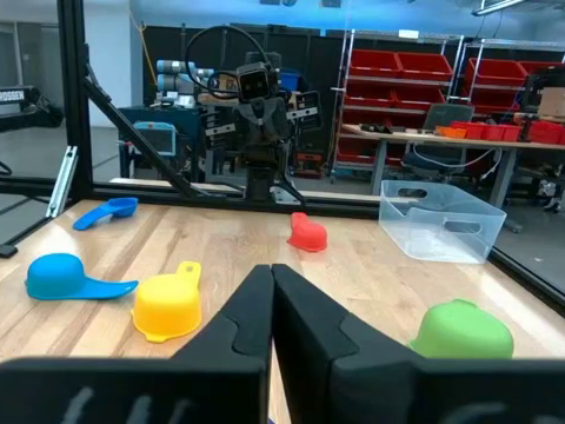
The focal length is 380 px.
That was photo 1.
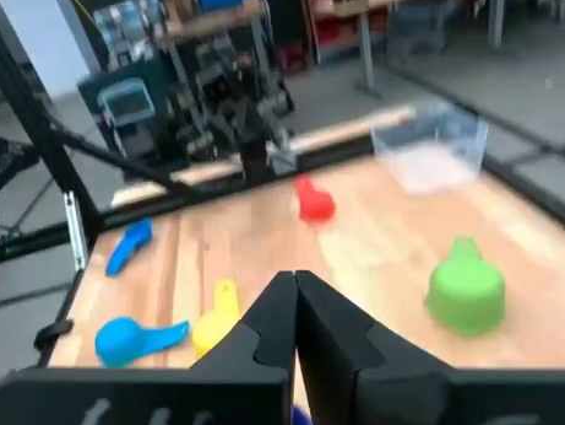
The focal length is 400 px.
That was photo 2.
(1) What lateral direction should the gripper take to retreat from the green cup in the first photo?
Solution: Left.
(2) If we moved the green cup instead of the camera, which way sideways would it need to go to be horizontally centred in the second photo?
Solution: Left.
